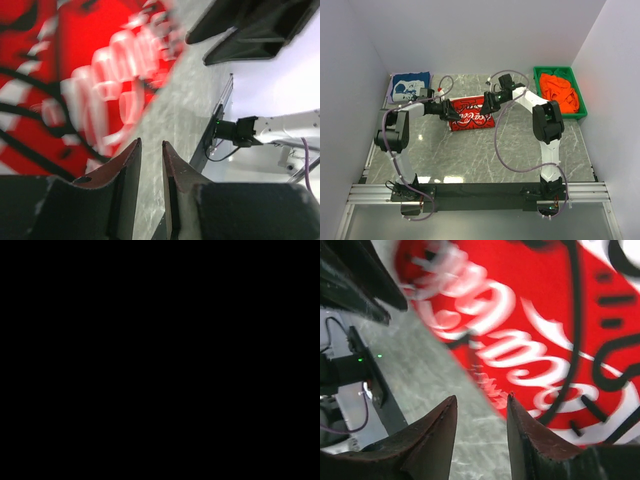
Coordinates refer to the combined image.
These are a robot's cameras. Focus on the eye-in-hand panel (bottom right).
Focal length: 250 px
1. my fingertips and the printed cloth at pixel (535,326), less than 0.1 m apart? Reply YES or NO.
YES
